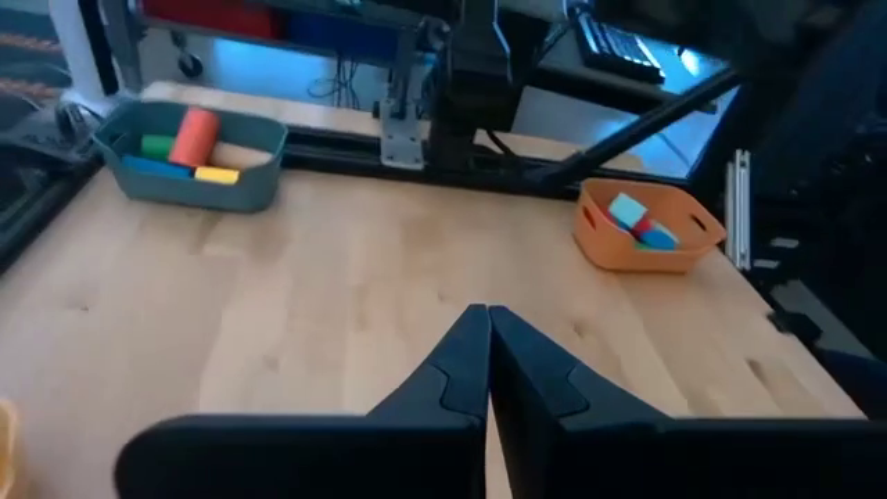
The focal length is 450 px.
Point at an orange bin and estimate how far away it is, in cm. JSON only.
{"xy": [607, 244], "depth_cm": 48.0}
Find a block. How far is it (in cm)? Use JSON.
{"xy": [208, 173], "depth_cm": 42.2}
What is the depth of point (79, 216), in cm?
39.1
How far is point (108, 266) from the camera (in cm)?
35.7
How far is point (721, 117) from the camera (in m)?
0.591
